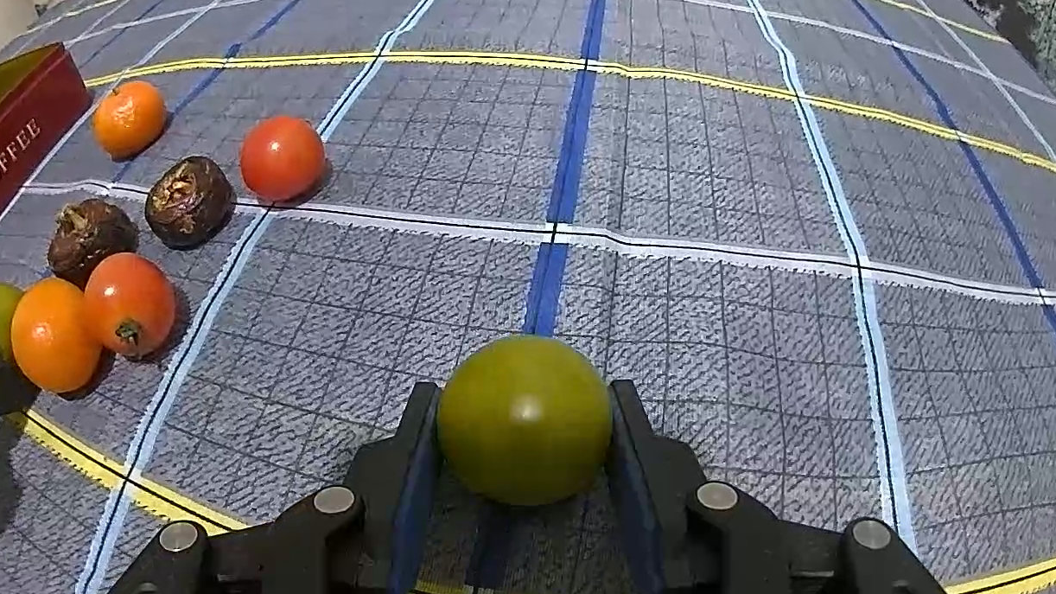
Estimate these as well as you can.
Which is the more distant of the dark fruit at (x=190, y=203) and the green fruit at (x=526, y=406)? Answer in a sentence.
Measured from the camera, the farther of the dark fruit at (x=190, y=203) and the green fruit at (x=526, y=406) is the dark fruit.
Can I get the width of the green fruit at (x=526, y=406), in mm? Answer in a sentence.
The breadth of the green fruit at (x=526, y=406) is about 34 millimetres.
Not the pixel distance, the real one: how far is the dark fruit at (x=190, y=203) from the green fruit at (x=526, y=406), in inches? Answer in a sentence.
The vector from the dark fruit at (x=190, y=203) to the green fruit at (x=526, y=406) has a length of 5.7 inches.
